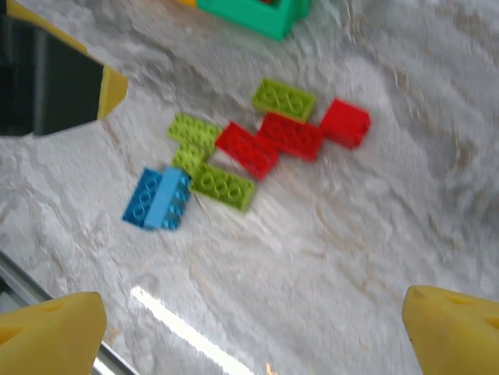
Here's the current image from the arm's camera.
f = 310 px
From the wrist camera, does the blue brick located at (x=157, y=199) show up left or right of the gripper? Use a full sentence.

With the gripper as reference, the blue brick located at (x=157, y=199) sits to the left.

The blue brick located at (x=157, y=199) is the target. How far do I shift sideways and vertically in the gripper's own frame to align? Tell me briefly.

You'd move 9.6 cm left and 7.3 cm down.

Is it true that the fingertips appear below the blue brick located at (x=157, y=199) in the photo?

Yes.

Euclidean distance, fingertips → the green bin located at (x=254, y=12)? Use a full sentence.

The green bin located at (x=254, y=12) is located 33.3 cm from the end effector's fingertips.

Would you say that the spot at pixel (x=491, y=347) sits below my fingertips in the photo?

Yes.

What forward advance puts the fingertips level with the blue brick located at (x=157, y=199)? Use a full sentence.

The gripper's remaining advance to be level with the blue brick located at (x=157, y=199) is 21.0 cm.

